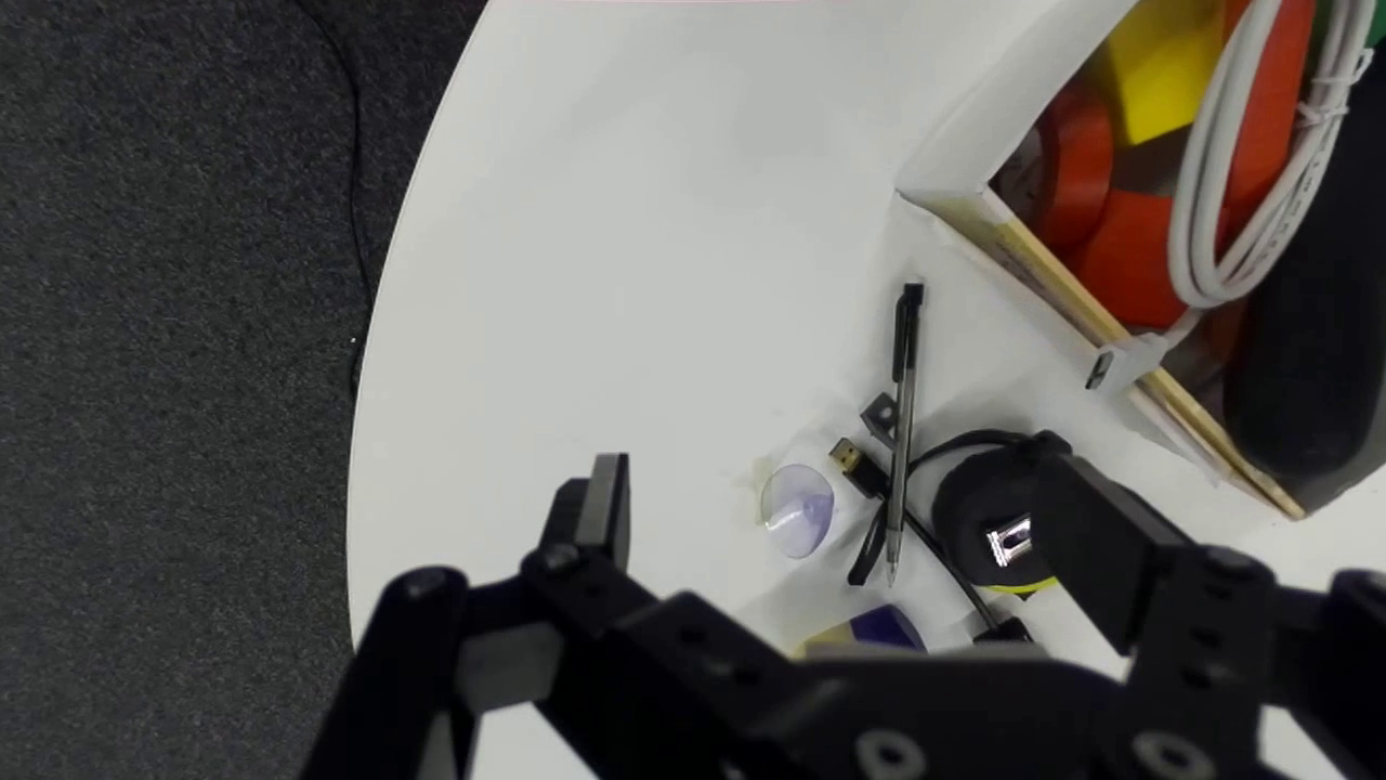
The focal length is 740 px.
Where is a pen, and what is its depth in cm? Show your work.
Pixel: (912, 299)
Edges: (887, 562), (911, 282)
Size in pixels = sqrt((911 - 887)**2 + (562 - 282)**2) = 281 px
True size ~ 13.6 cm
Depth = focal length * true size / size in pixels = 740 * 13.6 / 281 = 35.8 cm
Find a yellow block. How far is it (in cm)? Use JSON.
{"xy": [1152, 63], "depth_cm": 27.0}
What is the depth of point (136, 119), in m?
1.036
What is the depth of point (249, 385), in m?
1.141
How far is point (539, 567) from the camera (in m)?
0.112
